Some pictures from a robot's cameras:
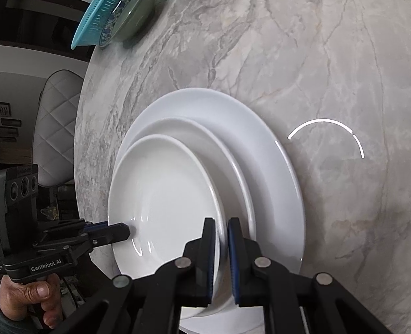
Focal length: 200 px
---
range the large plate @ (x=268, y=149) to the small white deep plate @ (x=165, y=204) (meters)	0.110
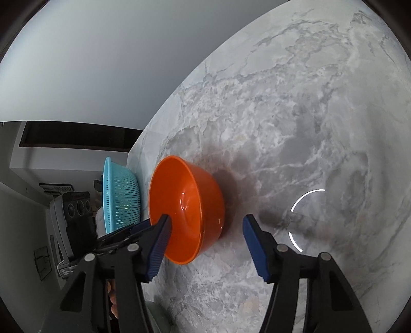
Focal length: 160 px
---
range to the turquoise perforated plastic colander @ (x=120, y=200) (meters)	0.293
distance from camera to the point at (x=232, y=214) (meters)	0.146
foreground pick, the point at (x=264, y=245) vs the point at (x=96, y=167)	point at (x=264, y=245)
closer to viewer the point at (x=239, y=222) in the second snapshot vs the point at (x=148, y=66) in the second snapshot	point at (x=239, y=222) in the second snapshot
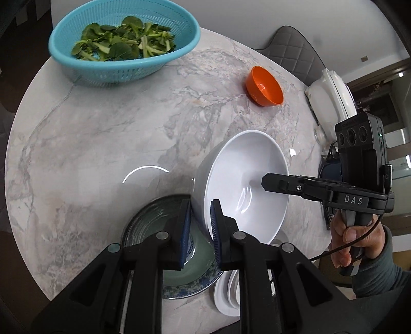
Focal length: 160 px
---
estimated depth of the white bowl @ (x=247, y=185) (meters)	0.168
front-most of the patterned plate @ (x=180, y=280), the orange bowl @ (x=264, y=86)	patterned plate
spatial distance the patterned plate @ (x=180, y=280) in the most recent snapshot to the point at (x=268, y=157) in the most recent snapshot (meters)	0.203
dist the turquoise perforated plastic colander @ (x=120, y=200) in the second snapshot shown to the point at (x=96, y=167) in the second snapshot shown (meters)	1.864
